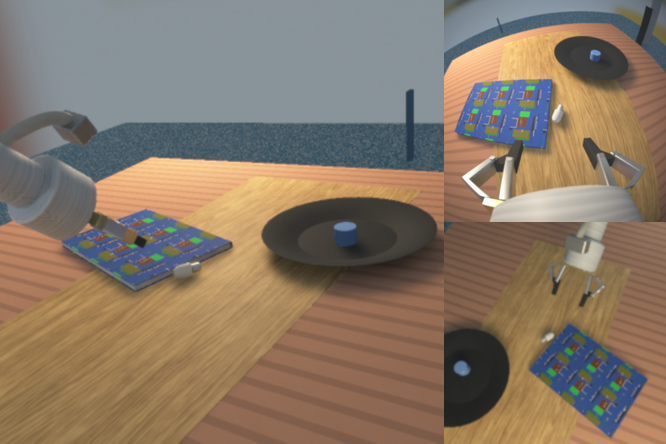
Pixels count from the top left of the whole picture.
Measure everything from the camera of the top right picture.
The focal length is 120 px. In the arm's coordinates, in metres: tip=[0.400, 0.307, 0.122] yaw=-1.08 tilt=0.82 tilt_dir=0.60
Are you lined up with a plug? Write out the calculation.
Plug: at (558, 114)
Going straight down, the gripper lands at: (555, 154)
Error right in the picture ~ 0.009 m
Error up in the picture ~ 0.070 m
Picture right, in the arm's axes = (cos(yaw), sin(yaw)) = (cos(-1.08), sin(-1.08)) = (0.471, -0.882)
Picture up, in the arm's axes = (-sin(yaw), cos(yaw)) = (0.882, 0.471)
Move = error right * picture right + error up * picture up = 0.009 * (0.471, -0.882) + 0.070 * (0.882, 0.471) = (0.066, 0.025) m
Target = tip + move = (0.400, 0.307) + (0.066, 0.025) = (0.466, 0.332) m
Length of the move = sqrt(0.066**2 + 0.025**2) = 0.071 m
Lined up (within 0.02 m)? 0.071 >= 0.02, so no
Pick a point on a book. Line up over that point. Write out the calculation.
Book: at (508, 111)
Going straight down, the gripper lands at: (555, 154)
Error right in the picture ~ -0.095 m
Error up in the picture ~ 0.087 m
Picture right, in the arm's axes = (cos(yaw), sin(yaw)) = (cos(-1.08), sin(-1.08)) = (0.471, -0.882)
Picture up, in the arm's axes = (-sin(yaw), cos(yaw)) = (0.882, 0.471)
Move = error right * picture right + error up * picture up = -0.095 * (0.471, -0.882) + 0.087 * (0.882, 0.471) = (0.032, 0.125) m
Target = tip + move = (0.400, 0.307) + (0.032, 0.125) = (0.432, 0.432) m
Length of the move = sqrt(0.032**2 + 0.125**2) = 0.129 m
Lined up already (within 0.02 m)? 0.129 >= 0.02, so no
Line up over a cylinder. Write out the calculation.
Cylinder: at (595, 55)
Going straight down, the gripper lands at: (555, 154)
Error right in the picture ~ 0.129 m
Error up in the picture ~ 0.236 m
Picture right, in the arm's axes = (cos(yaw), sin(yaw)) = (cos(-1.08), sin(-1.08)) = (0.471, -0.882)
Picture up, in the arm's axes = (-sin(yaw), cos(yaw)) = (0.882, 0.471)
Move = error right * picture right + error up * picture up = 0.129 * (0.471, -0.882) + 0.236 * (0.882, 0.471) = (0.269, -0.003) m
Target = tip + move = (0.400, 0.307) + (0.269, -0.003) = (0.669, 0.304) m
Length of the move = sqrt(0.269**2 + (-0.003)**2) = 0.269 m
Lined up already (within 0.02 m)? 0.269 >= 0.02, so no
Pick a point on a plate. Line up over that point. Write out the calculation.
Plate: at (581, 62)
Going straight down, the gripper lands at: (555, 154)
Error right in the picture ~ 0.090 m
Error up in the picture ~ 0.233 m
Picture right, in the arm's axes = (cos(yaw), sin(yaw)) = (cos(-1.08), sin(-1.08)) = (0.471, -0.882)
Picture up, in the arm's axes = (-sin(yaw), cos(yaw)) = (0.882, 0.471)
Move = error right * picture right + error up * picture up = 0.090 * (0.471, -0.882) + 0.233 * (0.882, 0.471) = (0.248, 0.030) m
Target = tip + move = (0.400, 0.307) + (0.248, 0.030) = (0.648, 0.337) m
Length of the move = sqrt(0.248**2 + 0.030**2) = 0.250 m
Lined up already (within 0.02 m)? 0.250 >= 0.02, so no
